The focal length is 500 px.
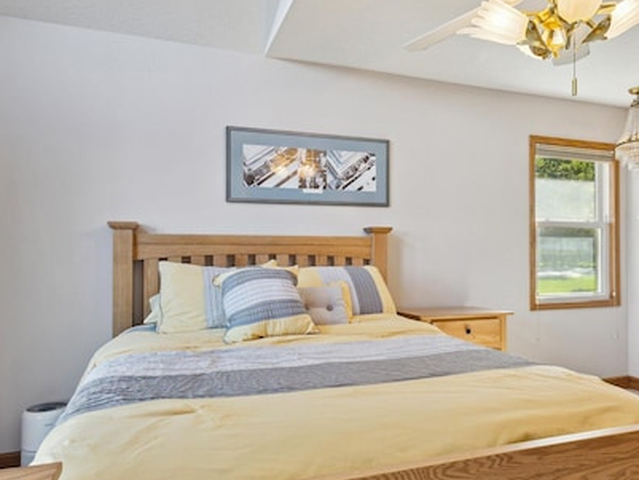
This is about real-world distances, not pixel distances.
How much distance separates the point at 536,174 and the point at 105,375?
11.3 ft

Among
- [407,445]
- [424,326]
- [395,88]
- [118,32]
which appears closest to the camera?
[407,445]

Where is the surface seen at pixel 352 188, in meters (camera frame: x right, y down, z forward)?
(0.23, -0.33, 3.30)

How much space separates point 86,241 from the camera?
2808mm

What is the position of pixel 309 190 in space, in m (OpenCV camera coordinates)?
(-0.05, -0.31, 3.20)

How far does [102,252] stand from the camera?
282 centimetres

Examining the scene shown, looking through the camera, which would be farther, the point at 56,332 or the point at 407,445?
the point at 56,332

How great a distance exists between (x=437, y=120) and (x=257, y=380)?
2.65 meters

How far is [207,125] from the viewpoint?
3.03 meters

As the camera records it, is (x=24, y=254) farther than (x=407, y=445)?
Yes

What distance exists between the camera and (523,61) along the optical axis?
10.2ft

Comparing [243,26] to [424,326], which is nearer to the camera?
[424,326]

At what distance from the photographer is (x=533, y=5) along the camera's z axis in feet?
8.05

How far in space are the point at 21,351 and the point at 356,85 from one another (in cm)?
250

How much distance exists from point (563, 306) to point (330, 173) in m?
2.18

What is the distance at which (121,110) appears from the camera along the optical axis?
2888 millimetres

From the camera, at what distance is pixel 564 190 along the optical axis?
4.00m

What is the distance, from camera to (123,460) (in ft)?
3.02

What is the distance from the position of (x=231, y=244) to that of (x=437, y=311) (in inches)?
54.3

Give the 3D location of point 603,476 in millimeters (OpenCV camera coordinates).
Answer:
(578, 481, 969)

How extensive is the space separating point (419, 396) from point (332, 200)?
213 centimetres

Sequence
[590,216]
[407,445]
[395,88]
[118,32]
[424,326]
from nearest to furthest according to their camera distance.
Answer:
[407,445] → [424,326] → [118,32] → [395,88] → [590,216]

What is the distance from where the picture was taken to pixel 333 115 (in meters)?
3.28
